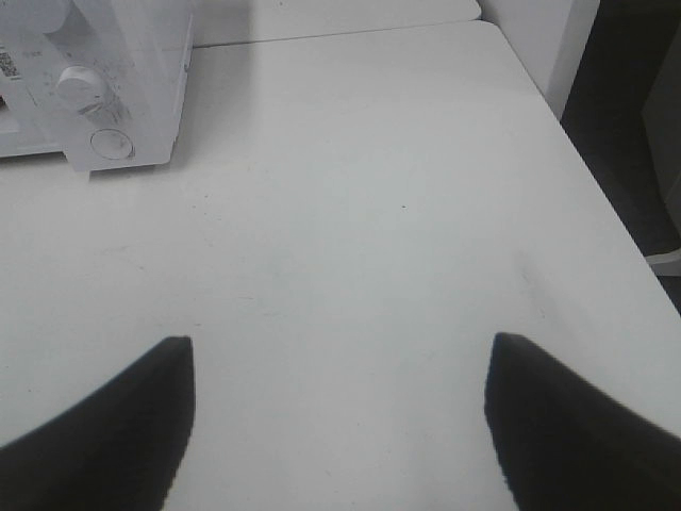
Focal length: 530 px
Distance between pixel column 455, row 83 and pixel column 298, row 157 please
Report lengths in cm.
approx. 21.5 centimeters
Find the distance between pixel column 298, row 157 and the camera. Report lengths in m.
approx. 0.543 meters
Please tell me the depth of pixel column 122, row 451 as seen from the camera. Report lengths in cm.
approx. 8.3 centimeters
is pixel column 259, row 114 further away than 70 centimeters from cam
no
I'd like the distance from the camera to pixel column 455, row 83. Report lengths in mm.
approx. 619 millimeters
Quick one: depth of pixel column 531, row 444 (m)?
approx. 0.099 meters
